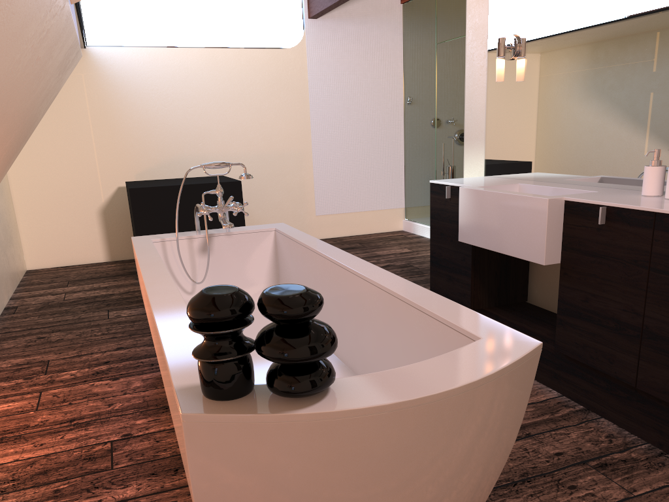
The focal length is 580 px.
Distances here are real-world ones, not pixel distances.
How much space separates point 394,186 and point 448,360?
5369 mm

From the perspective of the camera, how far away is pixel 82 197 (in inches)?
210

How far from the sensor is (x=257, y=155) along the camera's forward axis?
229 inches

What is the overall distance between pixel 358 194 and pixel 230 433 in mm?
5411

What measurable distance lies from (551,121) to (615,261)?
0.99 meters

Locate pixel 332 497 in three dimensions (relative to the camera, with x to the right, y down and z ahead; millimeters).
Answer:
(-3, 442, 1145)

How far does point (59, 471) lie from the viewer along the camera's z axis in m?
2.07

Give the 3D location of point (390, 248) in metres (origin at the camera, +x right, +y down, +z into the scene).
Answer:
(0.54, -0.25, 5.64)

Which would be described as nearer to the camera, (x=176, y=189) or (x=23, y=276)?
(x=176, y=189)

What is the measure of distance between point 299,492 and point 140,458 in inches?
48.3

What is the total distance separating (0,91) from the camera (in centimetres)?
168

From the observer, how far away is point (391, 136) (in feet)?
20.7

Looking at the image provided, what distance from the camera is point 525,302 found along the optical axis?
310 cm

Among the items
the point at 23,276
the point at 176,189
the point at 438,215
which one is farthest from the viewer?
the point at 23,276

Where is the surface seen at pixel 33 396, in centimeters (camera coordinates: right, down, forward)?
(-139, 57, 268)

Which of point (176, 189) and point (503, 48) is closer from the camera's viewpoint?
point (503, 48)

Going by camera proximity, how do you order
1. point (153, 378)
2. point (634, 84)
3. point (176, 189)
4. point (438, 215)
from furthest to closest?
point (176, 189) > point (438, 215) > point (153, 378) > point (634, 84)

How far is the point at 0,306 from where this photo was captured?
4.02m

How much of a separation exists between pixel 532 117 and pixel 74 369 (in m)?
2.65

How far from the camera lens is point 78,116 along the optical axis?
5.18 meters

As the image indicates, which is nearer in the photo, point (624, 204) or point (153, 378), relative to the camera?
point (624, 204)

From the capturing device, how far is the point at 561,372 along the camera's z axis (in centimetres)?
247

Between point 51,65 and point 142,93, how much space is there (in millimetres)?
3281
